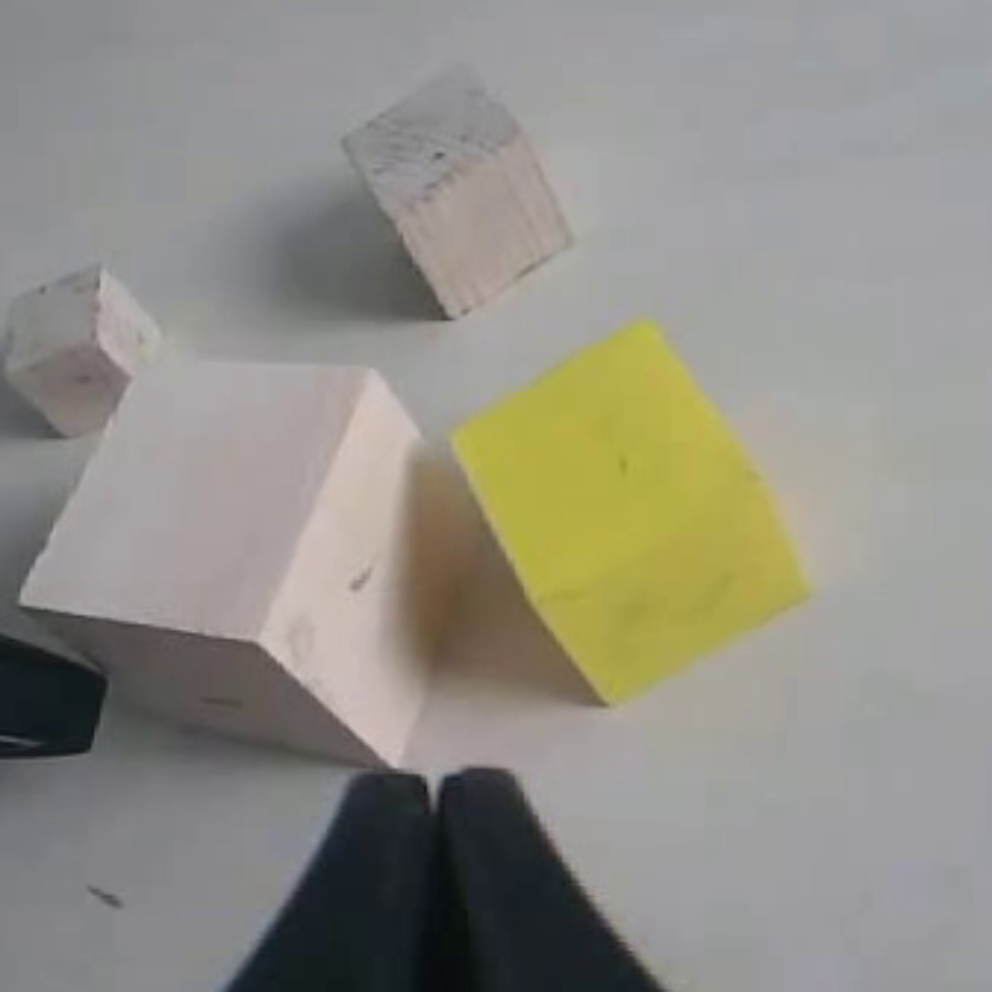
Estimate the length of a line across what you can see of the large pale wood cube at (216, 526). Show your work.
True size ≈ 10.8 cm
Endpoints: (79, 480), (450, 606)
Apparent size = √((450 - 79)² + (606 - 480)²) = 392 px
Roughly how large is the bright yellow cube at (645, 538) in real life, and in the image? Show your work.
True size ≈ 8.2 cm
Endpoints: (550, 372), (709, 648)
Apparent size = √((709 - 550)² + (648 - 372)²) = 319 px
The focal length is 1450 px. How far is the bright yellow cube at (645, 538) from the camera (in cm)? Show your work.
Depth = focal length × true size / apparent size = 1450 × 8.2 / 319 = 37.3 cm
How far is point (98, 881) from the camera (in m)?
0.424
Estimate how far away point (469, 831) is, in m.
0.103
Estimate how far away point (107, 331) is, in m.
0.502
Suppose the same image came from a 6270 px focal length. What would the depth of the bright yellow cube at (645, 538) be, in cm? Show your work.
Depth = focal length × true size / apparent size = 6270 × 8.2 / 319 = 161.2 cm
